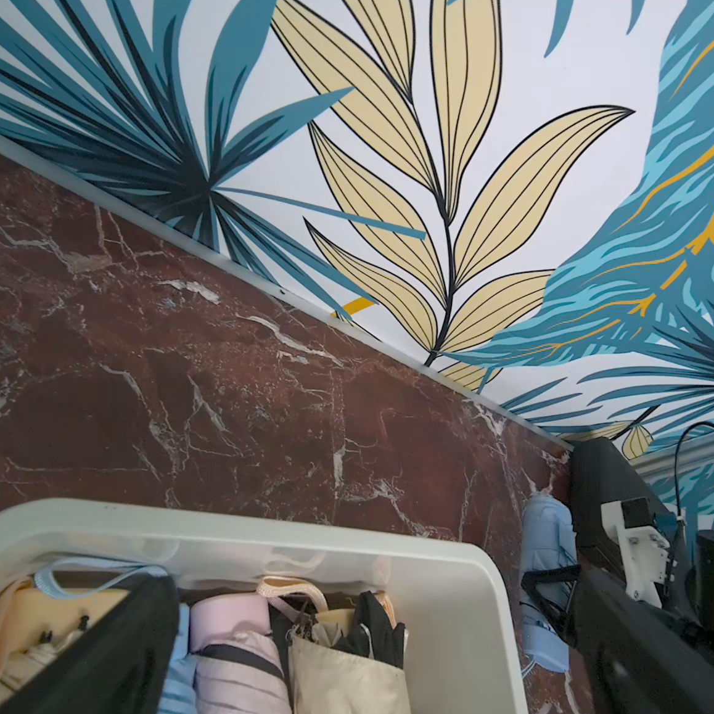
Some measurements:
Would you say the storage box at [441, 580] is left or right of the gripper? right
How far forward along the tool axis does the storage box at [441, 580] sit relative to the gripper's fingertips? 13.0 cm
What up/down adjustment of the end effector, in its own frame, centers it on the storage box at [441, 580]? down: 17.3 cm
